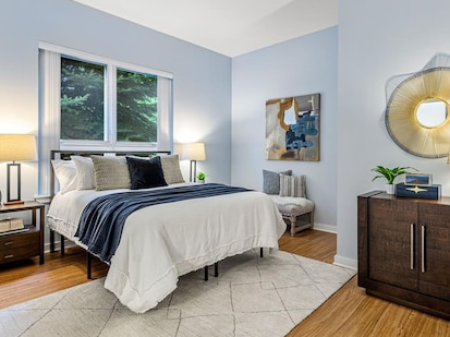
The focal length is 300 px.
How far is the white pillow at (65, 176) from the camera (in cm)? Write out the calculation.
Opposite edges: (63, 160), (63, 192)
Actual size ~ 37.3 cm
Size in pixels = 192 - 160 = 32 px
Distance from the camera = focal length * actual size / size in pixels = 300 * 37.3 / 32 = 349.7 cm
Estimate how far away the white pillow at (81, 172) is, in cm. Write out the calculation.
Opposite edges: (81, 156), (86, 189)
Actual size ~ 38.4 cm
Size in pixels = sqrt((86 - 81)**2 + (189 - 156)**2) = 33 px
Distance from the camera = focal length * actual size / size in pixels = 300 * 38.4 / 33 = 349.1 cm
